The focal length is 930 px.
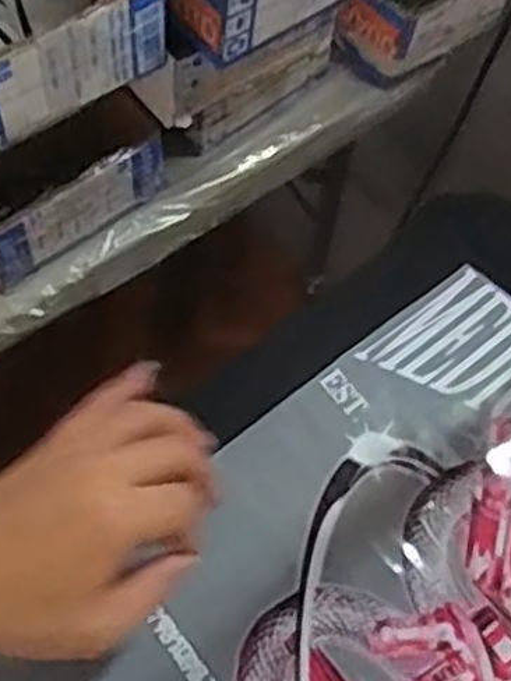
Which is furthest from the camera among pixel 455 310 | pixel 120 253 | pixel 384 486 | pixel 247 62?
pixel 120 253

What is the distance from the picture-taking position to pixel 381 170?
3.731ft

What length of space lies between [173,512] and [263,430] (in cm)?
10.8

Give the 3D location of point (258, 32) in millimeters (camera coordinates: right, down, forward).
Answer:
(2, -206, 610)

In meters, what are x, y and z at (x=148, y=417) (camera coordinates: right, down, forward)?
(-0.052, 0.037, 0.459)

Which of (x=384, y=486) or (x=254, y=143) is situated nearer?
(x=384, y=486)

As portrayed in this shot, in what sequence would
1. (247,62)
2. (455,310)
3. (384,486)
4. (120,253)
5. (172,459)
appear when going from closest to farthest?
(172,459)
(384,486)
(455,310)
(247,62)
(120,253)

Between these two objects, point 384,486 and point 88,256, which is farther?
point 88,256

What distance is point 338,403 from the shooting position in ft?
1.76

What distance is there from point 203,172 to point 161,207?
5.2 cm

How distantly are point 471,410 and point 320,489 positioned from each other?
0.10 meters

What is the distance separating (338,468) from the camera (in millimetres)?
519

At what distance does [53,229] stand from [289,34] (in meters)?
0.23

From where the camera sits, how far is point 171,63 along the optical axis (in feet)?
2.06

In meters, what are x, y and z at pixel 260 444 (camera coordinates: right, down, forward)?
(0.003, 0.057, 0.523)

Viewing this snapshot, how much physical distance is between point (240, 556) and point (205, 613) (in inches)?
1.32

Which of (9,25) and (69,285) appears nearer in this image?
(9,25)

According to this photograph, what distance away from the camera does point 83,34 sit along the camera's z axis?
1.741 feet

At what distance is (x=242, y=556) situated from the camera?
496mm

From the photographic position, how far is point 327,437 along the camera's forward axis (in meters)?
0.53

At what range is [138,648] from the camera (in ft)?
1.55

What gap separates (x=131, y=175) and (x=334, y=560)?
0.35 metres

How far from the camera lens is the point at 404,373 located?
0.55 m
